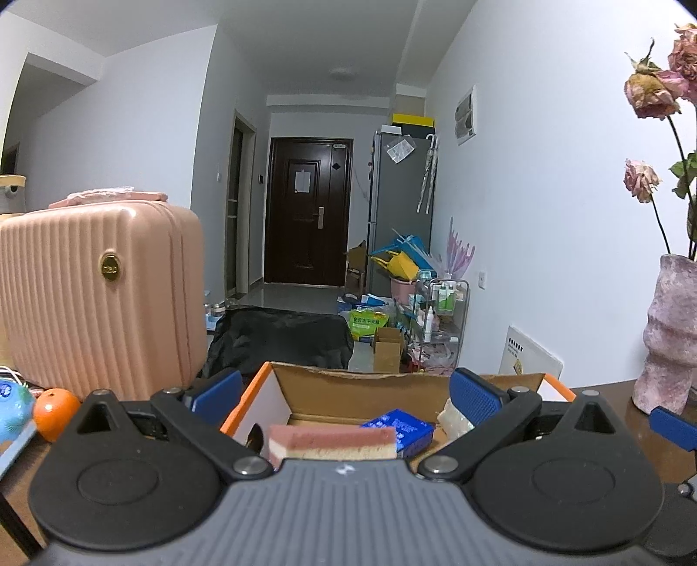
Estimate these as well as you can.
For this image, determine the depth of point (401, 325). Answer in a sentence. Point (401, 325) is at a depth of 2.39 m.
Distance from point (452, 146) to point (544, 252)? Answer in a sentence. Going straight from point (544, 252) to point (452, 146) covers 1.50 m.
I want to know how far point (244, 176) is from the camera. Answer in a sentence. Measured from the camera, point (244, 176) is 3.70 m away.
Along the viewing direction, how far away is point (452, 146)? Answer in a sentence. From the lens, point (452, 146) is about 2.22 m away.
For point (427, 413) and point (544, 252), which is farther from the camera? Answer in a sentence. Between point (427, 413) and point (544, 252), the one lying at greater depth is point (544, 252).
